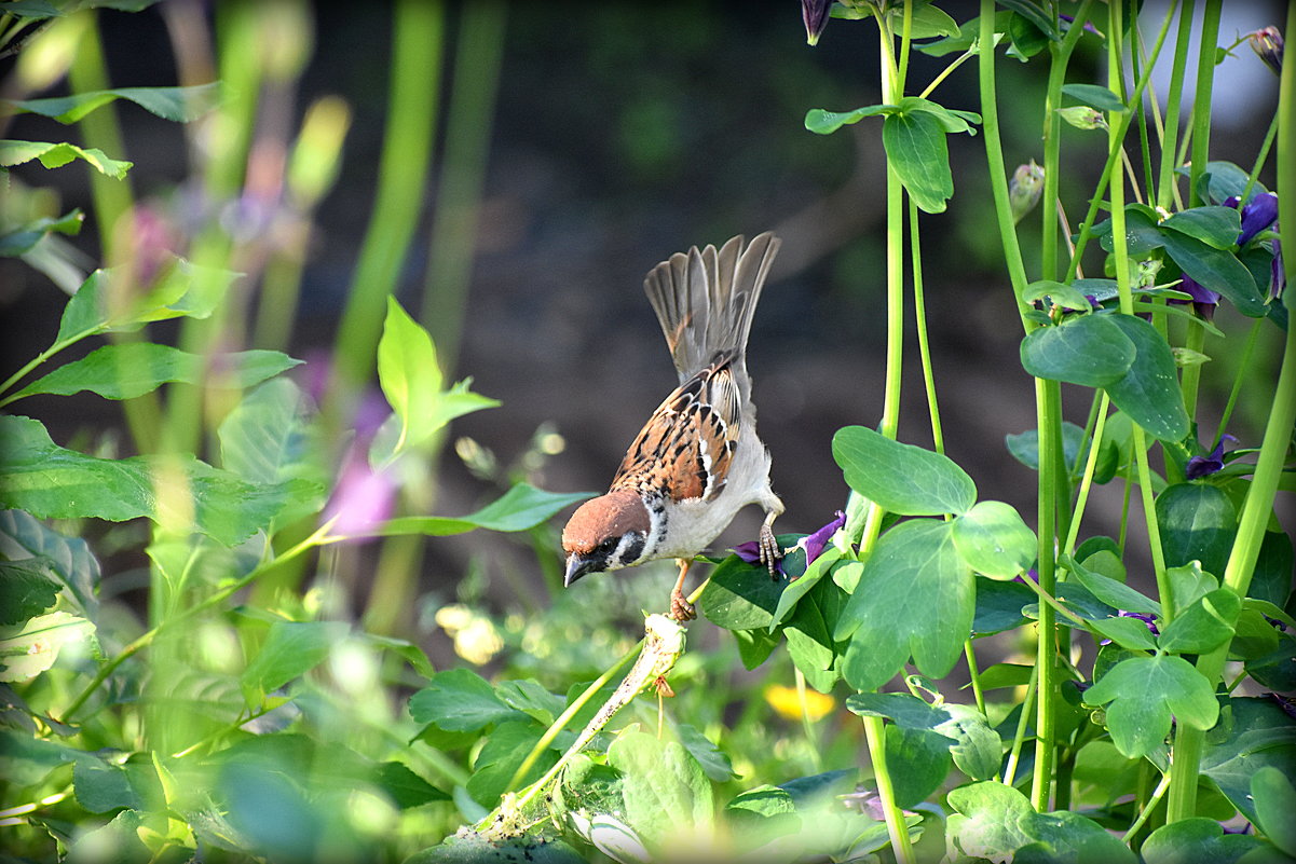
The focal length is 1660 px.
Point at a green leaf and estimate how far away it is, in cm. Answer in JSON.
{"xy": [157, 371], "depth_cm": 40.0}
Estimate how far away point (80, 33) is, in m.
0.42
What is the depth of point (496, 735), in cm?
42.0
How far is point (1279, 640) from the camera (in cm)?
39.1
